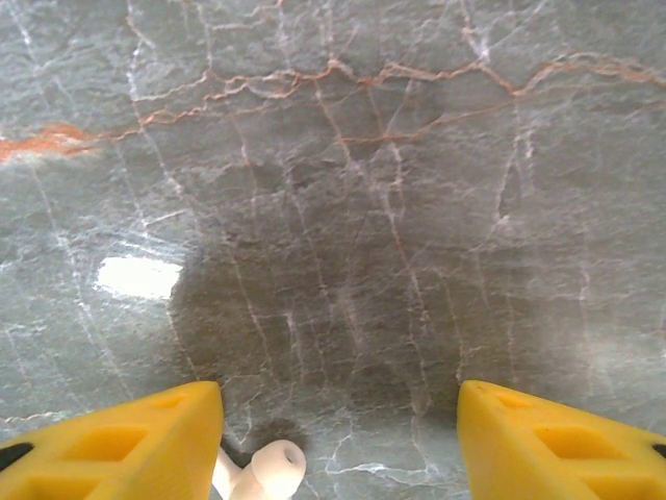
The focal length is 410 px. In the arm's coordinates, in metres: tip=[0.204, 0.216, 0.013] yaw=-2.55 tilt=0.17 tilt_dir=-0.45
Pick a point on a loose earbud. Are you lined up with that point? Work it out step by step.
Loose earbud: at (270, 468)
Spot straight below the gripper: (338, 398)
Gap right in the picture ≈ -0.016 m
Gap up in the picture ≈ -0.015 m
Picture right, in the arm's axes = (cos(yaw), sin(yaw)) = (cos(-2.55), sin(-2.55)) = (-0.830, -0.558)
Picture up, in the arm's axes = (-sin(yaw), cos(yaw)) = (0.558, -0.830)
Move = gap right · picture right + gap up · picture up = -0.016 · (-0.830, -0.558) + (-0.015) · (0.558, -0.830) = (0.005, 0.021) m
Goal = tip + move = (0.204, 0.216) + (0.005, 0.021) = (0.209, 0.237) m
Distance to move = √(0.005² + 0.021²) = 0.022 m
Lined up (within 0.02 m)? 0.022 ≥ 0.02, so no
